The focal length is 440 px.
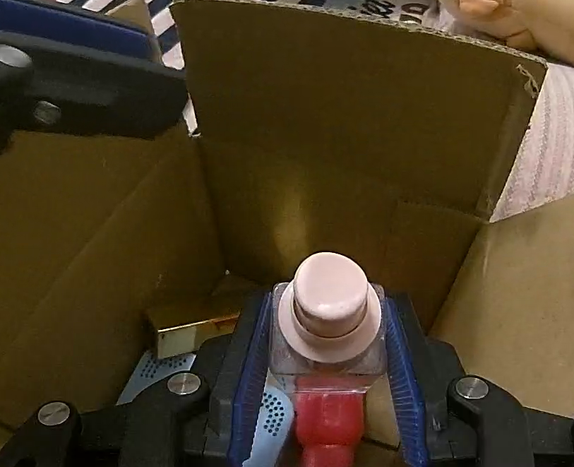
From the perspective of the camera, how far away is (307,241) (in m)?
0.210

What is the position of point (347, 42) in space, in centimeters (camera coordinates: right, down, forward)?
(1.8, -6.0, 12.7)

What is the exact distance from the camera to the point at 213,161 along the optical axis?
7.87 inches

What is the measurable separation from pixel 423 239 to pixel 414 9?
0.485 meters

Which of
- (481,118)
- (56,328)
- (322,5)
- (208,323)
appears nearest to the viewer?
(481,118)

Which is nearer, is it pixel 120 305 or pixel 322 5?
pixel 120 305

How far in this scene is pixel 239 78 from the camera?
156 millimetres

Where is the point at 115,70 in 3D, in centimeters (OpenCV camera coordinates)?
(-3.7, -3.3, 8.2)

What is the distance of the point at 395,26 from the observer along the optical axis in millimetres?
116

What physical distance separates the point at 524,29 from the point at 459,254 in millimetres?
258

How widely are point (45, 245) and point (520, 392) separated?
6.06 inches

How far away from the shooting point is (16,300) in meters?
0.127

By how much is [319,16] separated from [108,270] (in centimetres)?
12.7

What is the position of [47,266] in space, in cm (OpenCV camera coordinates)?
(-8.6, 1.3, 13.8)

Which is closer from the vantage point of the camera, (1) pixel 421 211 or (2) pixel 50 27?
(2) pixel 50 27

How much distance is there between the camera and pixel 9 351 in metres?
0.125

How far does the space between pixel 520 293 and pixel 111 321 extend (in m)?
0.161

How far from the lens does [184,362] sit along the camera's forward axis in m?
0.200

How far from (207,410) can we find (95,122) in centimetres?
6.2

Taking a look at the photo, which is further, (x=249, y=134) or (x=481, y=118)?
(x=249, y=134)

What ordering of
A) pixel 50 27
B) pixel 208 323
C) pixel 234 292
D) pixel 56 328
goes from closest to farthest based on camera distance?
pixel 50 27 < pixel 56 328 < pixel 208 323 < pixel 234 292

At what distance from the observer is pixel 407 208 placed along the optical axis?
16.7cm

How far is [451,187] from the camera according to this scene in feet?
0.496
